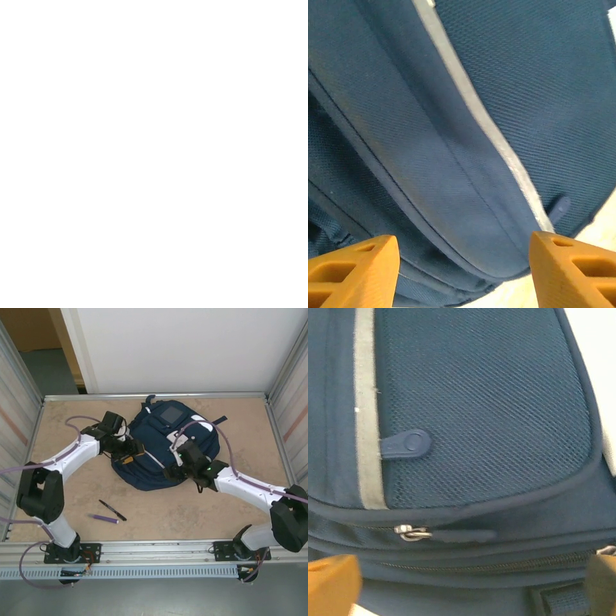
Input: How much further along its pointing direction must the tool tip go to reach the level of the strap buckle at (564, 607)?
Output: About 0.026m.
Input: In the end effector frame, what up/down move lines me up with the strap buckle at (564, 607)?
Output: 0.055m down.
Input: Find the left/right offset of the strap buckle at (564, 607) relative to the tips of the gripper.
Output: 0.047m right.
